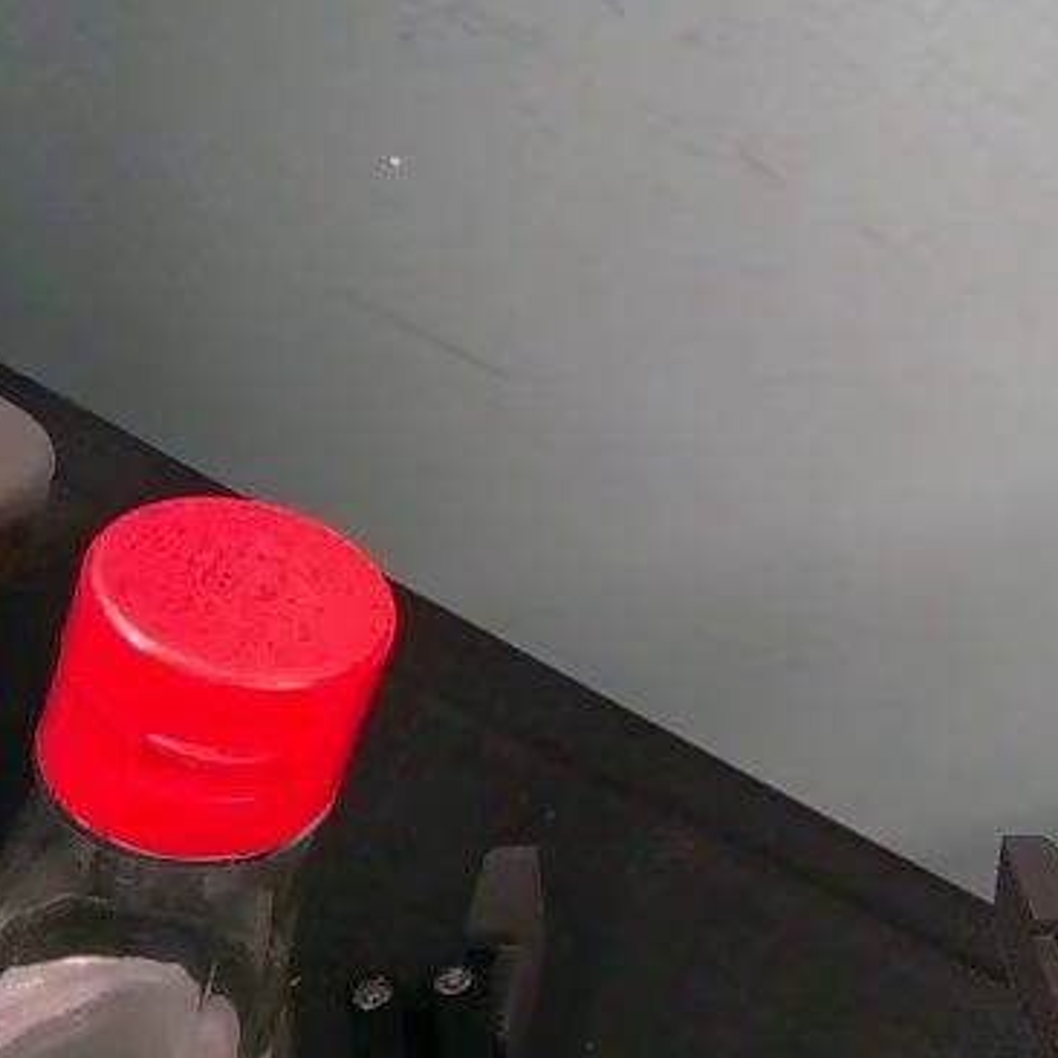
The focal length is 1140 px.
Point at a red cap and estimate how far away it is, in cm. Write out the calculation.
Pixel: (226, 631)
Edge pixels: (153, 854), (269, 506)
Span in the image = √((269 − 153)² + (854 − 506)²) = 367 px
Actual span ≈ 3.4 cm
Distance = focal length × actual span ÷ span in the image = 1140 × 3.4 ÷ 367 = 10.6 cm
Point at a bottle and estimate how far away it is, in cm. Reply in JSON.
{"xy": [105, 1007], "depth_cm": 11.4}
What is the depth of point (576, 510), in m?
0.708
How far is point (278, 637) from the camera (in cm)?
10.1
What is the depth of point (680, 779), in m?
0.373
